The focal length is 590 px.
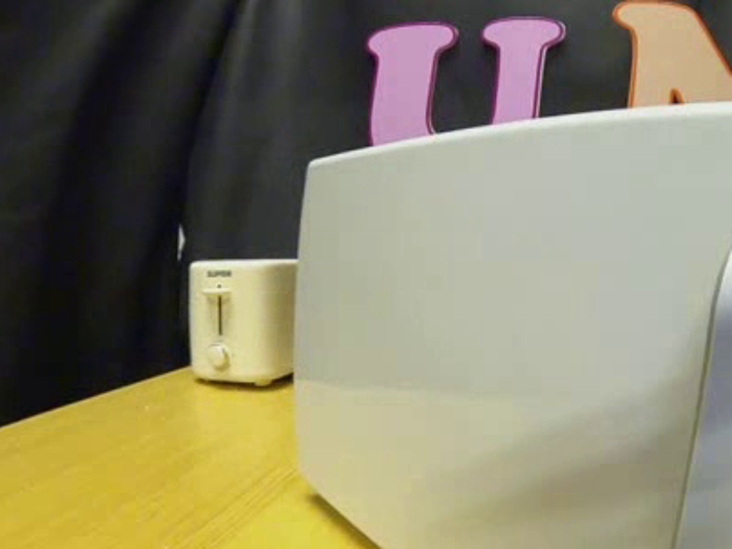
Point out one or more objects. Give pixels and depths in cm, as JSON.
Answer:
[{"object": "bench", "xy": [100, 533], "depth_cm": 30.9}]

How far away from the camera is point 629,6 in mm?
707

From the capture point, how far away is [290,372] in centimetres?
76.1

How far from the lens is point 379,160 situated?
27.5 centimetres

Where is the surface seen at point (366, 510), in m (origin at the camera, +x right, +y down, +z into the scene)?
(-0.006, 0.135, 0.278)

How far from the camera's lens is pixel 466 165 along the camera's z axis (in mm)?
213

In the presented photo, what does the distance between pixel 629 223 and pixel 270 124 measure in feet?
2.90

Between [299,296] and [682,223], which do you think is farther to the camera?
[299,296]

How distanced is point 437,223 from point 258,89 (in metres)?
0.84

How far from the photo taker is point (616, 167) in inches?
5.94

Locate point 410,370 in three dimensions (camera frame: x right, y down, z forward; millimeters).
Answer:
(18, 45, 237)

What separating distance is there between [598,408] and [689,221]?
0.213ft

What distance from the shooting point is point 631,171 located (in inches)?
5.76

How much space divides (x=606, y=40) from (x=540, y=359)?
745 millimetres

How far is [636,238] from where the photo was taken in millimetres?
142

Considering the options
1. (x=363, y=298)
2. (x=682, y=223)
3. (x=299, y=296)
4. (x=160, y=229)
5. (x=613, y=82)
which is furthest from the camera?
(x=160, y=229)

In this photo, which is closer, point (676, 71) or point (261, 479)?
point (261, 479)

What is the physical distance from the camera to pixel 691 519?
96mm
